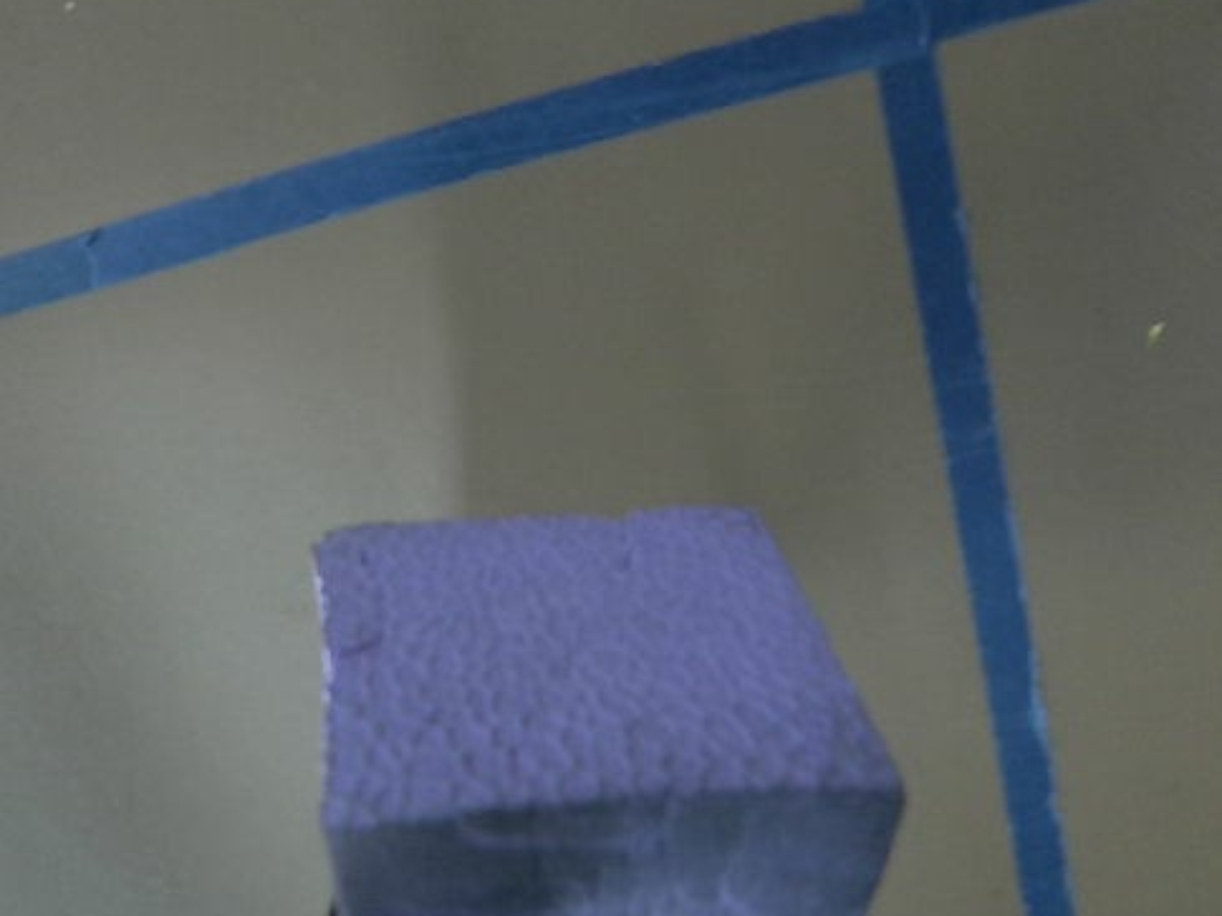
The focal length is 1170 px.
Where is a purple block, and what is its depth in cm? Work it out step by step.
Pixel: (614, 793)
Opposite edges: (324, 813), (899, 797)
Size in the image = sqrt((899 - 324)^2 + (813 - 797)^2) = 575 px
True size ≈ 5.8 cm
Depth = focal length * true size / size in the image = 1170 * 5.8 / 575 = 11.8 cm
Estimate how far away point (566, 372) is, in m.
0.207
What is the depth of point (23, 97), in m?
0.197
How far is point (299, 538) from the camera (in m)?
0.219
